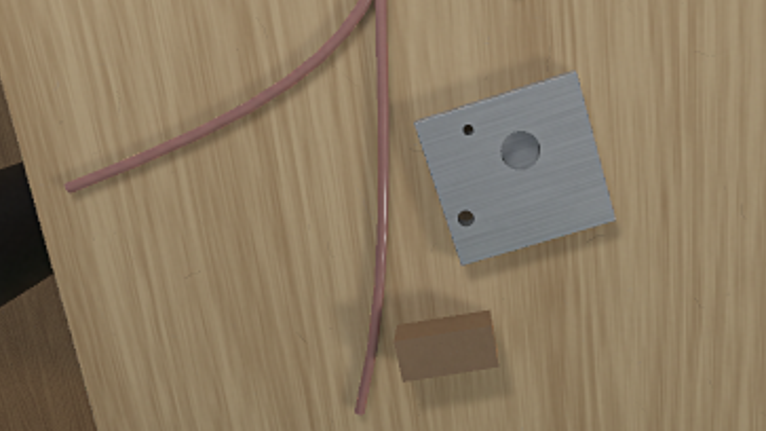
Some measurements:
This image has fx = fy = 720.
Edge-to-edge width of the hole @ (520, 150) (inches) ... 0.9 inches
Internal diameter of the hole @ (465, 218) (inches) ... 0.4 inches
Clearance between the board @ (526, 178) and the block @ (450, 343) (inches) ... 1.3 inches
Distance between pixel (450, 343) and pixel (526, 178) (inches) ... 4.1 inches
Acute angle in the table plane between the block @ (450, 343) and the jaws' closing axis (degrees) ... 8 degrees
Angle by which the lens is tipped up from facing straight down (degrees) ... 17 degrees
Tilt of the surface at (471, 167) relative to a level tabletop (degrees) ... 0 degrees
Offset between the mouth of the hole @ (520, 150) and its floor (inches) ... 0.4 inches
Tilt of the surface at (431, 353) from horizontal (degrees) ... 0 degrees
